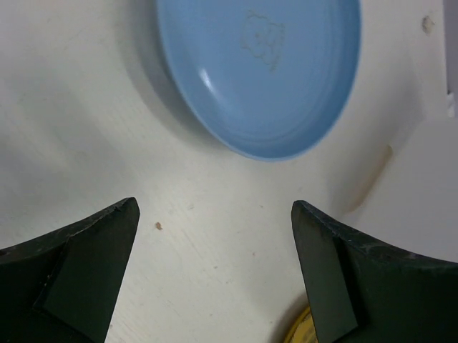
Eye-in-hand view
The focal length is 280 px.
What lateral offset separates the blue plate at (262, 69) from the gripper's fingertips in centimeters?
right by 3.6 cm
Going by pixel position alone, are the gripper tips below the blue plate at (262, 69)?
yes
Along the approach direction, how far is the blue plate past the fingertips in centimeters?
roughly 12.6 cm
